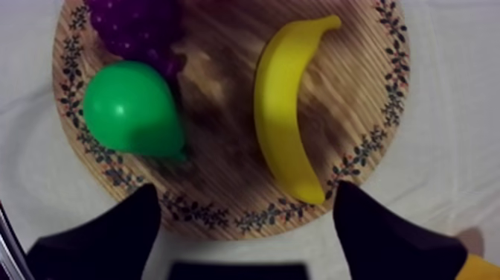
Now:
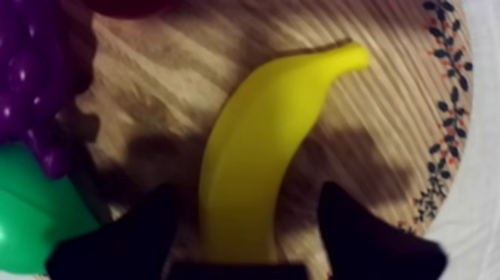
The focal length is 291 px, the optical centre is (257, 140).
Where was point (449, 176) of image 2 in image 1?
[402, 95]
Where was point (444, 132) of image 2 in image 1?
[393, 67]
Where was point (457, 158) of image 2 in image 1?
[405, 83]
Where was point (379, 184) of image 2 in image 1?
[356, 98]
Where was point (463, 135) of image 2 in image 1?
[407, 69]
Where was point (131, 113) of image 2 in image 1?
[209, 53]
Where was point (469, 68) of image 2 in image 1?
[404, 29]
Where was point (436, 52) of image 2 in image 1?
[381, 20]
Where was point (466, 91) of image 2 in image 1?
[404, 42]
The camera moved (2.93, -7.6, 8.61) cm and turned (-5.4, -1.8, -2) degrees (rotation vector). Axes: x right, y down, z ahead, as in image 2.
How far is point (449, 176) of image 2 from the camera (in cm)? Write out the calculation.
Match in image 1: (402, 95)
Lens distortion: too large to triangulate
Depth by eye ≈ 13.4 cm
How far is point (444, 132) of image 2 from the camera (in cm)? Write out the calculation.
Match in image 1: (393, 67)
Lens distortion: too large to triangulate
Depth by eye ≈ 12.8 cm
